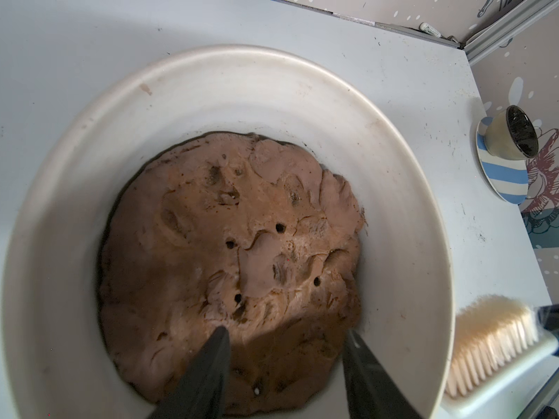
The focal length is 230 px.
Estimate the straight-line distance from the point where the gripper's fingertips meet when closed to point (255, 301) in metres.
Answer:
0.061

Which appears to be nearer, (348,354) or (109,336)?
(348,354)

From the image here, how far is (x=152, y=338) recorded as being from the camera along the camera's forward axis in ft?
0.417

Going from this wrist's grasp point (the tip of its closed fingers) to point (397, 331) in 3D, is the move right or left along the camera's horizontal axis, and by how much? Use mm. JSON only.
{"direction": "right", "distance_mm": 76}

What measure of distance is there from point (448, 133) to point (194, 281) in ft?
1.854

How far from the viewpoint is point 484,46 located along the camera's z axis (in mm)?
595

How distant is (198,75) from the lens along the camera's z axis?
0.113 meters

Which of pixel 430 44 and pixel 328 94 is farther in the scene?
pixel 430 44

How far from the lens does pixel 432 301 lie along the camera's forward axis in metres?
0.145

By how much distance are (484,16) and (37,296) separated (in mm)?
916

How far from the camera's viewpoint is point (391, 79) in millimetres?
442

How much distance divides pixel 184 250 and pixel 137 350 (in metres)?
0.051

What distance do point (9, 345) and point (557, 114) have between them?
2.833 ft

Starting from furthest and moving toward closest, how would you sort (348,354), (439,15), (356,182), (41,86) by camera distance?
1. (439,15)
2. (41,86)
3. (356,182)
4. (348,354)

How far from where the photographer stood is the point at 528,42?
0.532 m

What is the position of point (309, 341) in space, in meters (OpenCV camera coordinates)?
(0.022, 0.087, 0.168)

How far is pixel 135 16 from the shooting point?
27.6 centimetres

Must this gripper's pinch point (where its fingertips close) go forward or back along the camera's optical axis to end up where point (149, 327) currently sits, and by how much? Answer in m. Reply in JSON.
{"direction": "forward", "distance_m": 0.031}

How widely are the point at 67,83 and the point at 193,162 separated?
19.2 cm

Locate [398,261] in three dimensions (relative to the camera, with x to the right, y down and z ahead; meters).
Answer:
(0.088, 0.036, 0.172)

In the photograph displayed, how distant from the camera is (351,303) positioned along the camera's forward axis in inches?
7.14

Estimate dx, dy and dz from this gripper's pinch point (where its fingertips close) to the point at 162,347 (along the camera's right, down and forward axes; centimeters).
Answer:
(-6.5, 2.0, 3.3)

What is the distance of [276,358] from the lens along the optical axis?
159mm

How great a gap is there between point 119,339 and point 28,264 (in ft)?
0.215

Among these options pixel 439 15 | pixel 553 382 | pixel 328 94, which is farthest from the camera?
pixel 439 15

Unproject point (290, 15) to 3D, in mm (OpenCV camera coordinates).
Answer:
(19, -293, 373)

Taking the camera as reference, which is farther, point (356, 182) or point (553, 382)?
point (553, 382)
